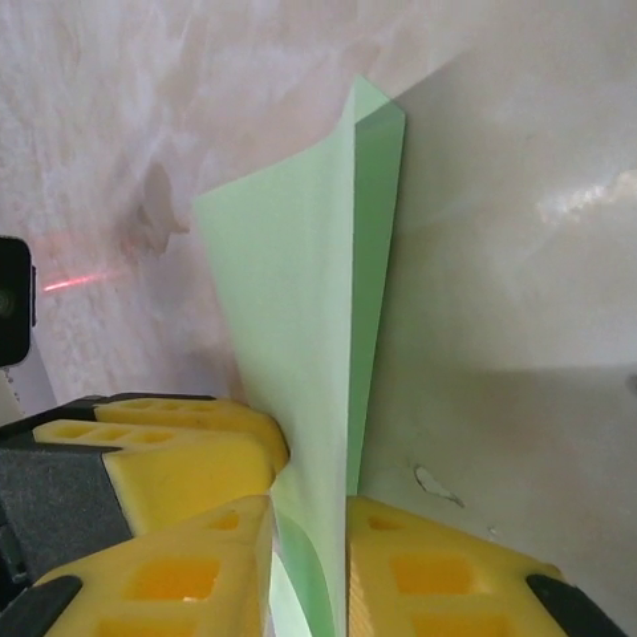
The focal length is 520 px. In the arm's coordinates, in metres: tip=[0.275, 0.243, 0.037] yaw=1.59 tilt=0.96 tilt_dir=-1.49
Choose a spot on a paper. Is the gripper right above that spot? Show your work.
Paper: pixel (296, 232)
Where the gripper would land: (413, 458)
Gap right in the image ≈ -0.038 m
Gap up in the image ≈ 0.039 m
Image right, in the arm's axes = (cos(yaw), sin(yaw)) = (cos(1.59), sin(1.59)) = (-0.019, 1.000)
Image up, in the arm's axes = (-sin(yaw), cos(yaw)) = (-1.000, -0.019)
Move = gap right × image right + gap up × image up = -0.038 × (-0.019, 1.000) + 0.039 × (-1.000, -0.019) = (-0.038, -0.039) m
Target = tip + move = (0.275, 0.243) + (-0.038, -0.039) = (0.237, 0.204) m
Length of the move = √((-0.038)² + (-0.039)²) = 0.054 m
Lined up (within 0.02 m)? 0.054 ≥ 0.02, so no
